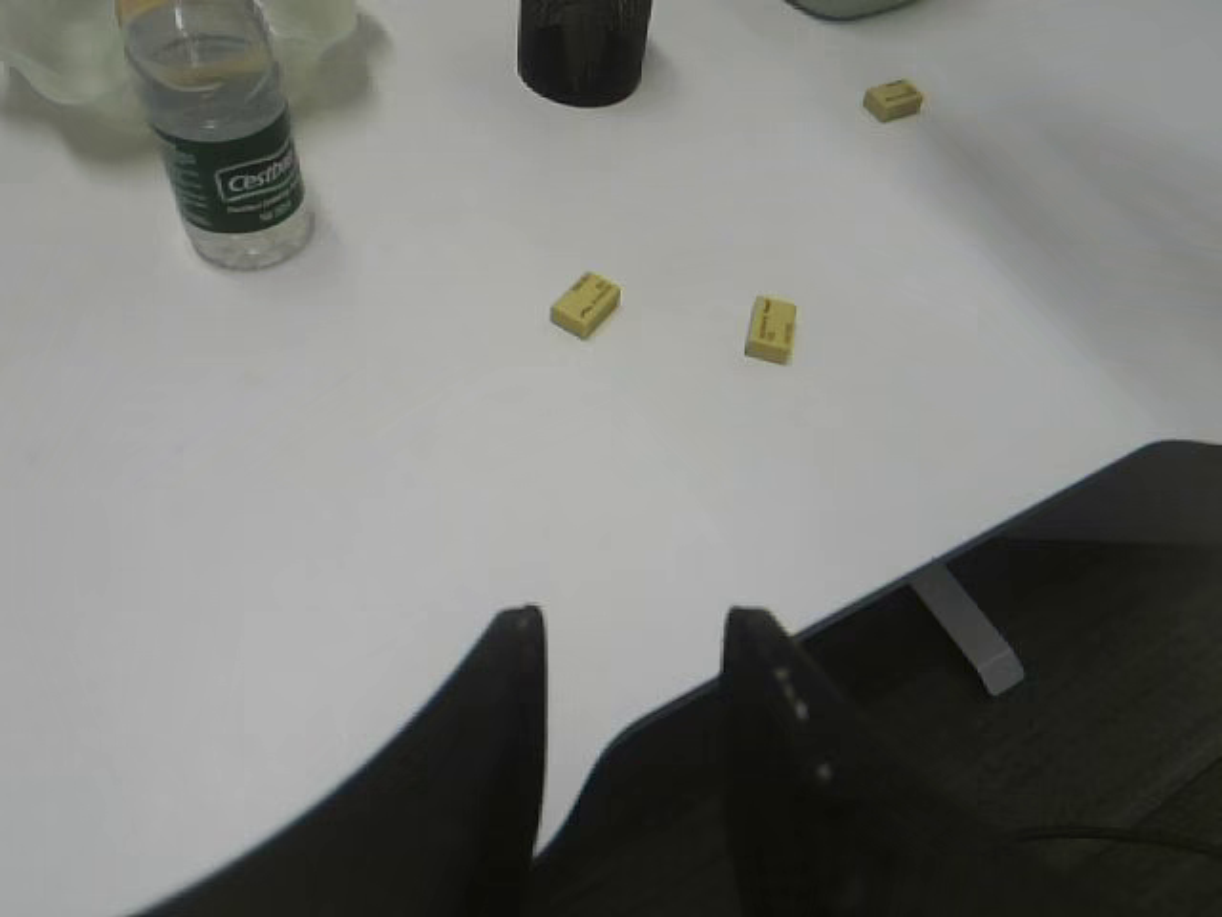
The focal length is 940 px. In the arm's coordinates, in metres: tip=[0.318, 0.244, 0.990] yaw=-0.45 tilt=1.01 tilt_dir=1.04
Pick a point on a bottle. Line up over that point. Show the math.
Bottle: pixel (205, 67)
Spot straight below the gripper: below the image
Offset right in the image ≈ -0.153 m
Offset up in the image ≈ 0.295 m
Image right, in the arm's axes = (cos(yaw), sin(yaw)) = (cos(-0.45), sin(-0.45)) = (0.900, -0.435)
Image up, in the arm's axes = (-sin(yaw), cos(yaw)) = (0.435, 0.900)
Move = offset right × image right + offset up × image up = -0.153 × (0.900, -0.435) + 0.295 × (0.435, 0.900) = (-0.009, 0.332) m
Target = tip + move = (0.318, 0.244) + (-0.009, 0.332) = (0.309, 0.576) m
Distance to move = √((-0.009)² + 0.332²) = 0.332 m
Lined up to begin with (within 0.02 m)? 0.332 ≥ 0.02, so no
